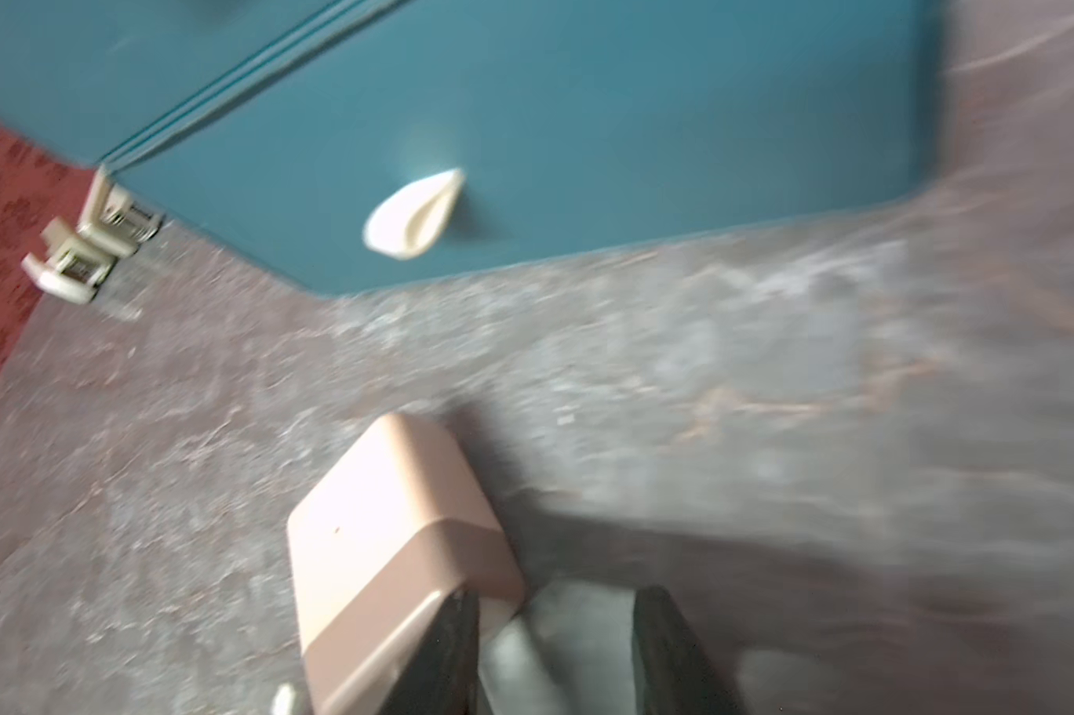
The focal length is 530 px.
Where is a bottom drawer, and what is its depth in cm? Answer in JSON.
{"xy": [675, 69], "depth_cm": 8.5}
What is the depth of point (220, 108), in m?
0.11
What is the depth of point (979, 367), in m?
0.08
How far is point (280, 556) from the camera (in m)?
0.16
